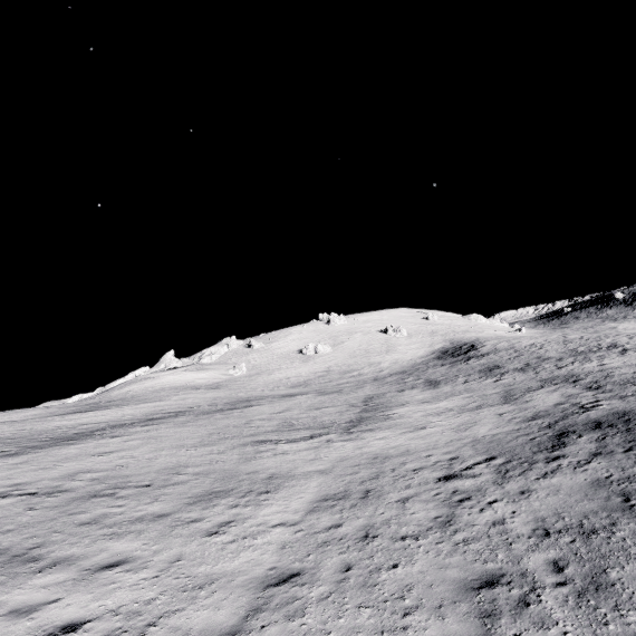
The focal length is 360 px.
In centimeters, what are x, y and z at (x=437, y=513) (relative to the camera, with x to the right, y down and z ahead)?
(326, 535, 945)

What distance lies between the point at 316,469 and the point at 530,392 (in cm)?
1743

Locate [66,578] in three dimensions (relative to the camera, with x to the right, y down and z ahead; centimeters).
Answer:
(-566, 591, 798)

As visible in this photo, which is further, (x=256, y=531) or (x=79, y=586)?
(x=256, y=531)

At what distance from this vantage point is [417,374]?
47958 millimetres

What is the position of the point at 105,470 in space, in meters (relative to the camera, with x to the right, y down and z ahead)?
(-9.31, 6.77, 15.65)

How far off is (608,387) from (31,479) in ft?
98.7

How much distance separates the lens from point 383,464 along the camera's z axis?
14065mm

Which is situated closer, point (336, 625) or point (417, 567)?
point (336, 625)

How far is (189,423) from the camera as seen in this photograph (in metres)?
26.1

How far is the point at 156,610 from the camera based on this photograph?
6.78 m

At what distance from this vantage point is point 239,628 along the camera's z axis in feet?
20.3

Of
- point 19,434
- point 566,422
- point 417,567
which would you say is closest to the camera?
point 417,567

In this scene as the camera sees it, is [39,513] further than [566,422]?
No

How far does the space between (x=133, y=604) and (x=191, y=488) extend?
243 inches

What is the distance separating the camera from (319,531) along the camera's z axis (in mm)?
9323

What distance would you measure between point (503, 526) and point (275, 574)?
5516 mm

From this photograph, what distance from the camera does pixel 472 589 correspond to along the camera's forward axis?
20.9 feet

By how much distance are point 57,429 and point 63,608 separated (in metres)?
27.5

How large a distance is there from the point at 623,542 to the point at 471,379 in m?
29.0

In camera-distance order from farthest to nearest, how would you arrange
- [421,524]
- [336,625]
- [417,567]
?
[421,524], [417,567], [336,625]

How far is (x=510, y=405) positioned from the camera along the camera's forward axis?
21.3m

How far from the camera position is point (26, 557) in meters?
8.94
